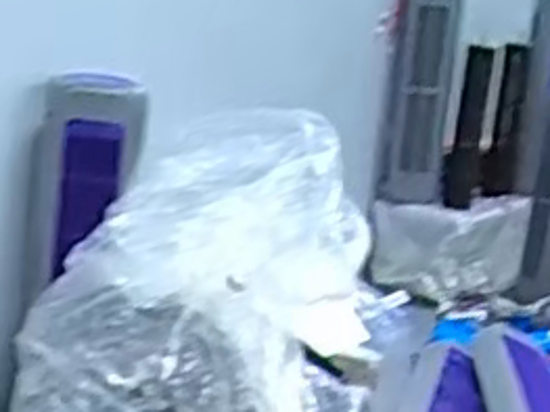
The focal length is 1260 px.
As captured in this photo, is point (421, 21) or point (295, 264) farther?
point (421, 21)

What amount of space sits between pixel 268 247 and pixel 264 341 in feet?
0.226

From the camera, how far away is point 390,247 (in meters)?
1.752

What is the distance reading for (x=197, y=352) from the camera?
0.867m

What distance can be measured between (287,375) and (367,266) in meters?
0.872

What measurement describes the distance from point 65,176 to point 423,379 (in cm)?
36.1

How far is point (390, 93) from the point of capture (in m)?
1.711

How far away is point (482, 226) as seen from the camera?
1675 mm

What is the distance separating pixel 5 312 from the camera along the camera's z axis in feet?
3.612

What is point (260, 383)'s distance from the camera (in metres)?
0.856

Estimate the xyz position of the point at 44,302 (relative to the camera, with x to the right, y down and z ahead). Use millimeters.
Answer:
(-178, 75, 978)

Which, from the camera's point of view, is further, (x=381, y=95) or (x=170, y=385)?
(x=381, y=95)

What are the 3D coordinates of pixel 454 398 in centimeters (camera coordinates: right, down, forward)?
(15.8, 16.9, 109.5)

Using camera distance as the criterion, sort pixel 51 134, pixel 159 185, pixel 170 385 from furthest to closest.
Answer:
1. pixel 51 134
2. pixel 159 185
3. pixel 170 385

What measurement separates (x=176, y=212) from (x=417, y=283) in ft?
2.661

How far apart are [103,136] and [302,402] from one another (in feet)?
1.020

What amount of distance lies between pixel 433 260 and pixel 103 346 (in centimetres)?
83.9

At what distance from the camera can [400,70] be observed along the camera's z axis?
1.699 metres

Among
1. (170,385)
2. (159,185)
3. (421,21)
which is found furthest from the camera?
(421,21)

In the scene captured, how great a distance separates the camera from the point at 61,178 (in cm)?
107.2

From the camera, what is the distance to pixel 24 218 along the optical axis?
109.5 cm

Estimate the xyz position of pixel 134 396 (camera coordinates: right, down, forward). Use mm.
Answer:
(-97, 132, 868)

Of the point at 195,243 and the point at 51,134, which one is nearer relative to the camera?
the point at 195,243
